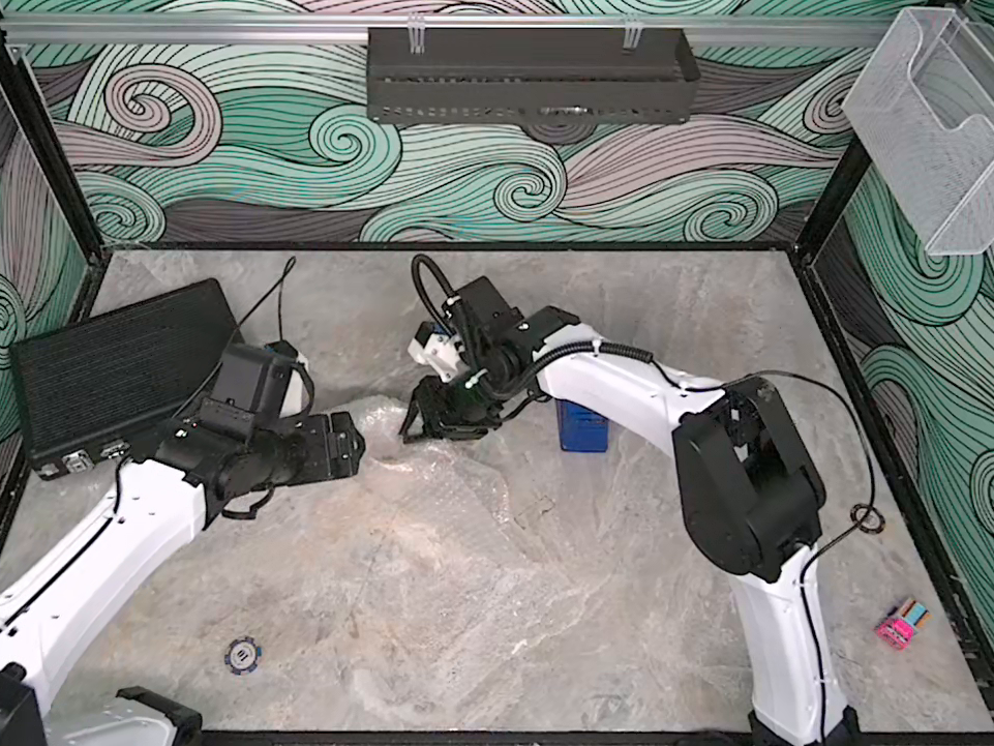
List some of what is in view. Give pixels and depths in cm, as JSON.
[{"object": "black ribbed case", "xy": [92, 391], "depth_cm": 98.4}, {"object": "pink small box", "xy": [896, 629], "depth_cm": 82.3}]
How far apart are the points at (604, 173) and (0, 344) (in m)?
0.91
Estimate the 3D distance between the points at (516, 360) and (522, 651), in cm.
35.3
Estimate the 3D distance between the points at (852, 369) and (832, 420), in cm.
16.4
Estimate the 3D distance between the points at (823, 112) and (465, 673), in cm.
90.9
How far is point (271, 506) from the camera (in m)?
0.95
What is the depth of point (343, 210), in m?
1.23
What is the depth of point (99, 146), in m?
1.15
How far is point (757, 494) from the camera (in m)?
0.56
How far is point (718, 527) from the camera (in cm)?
55.5
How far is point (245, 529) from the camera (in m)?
0.93
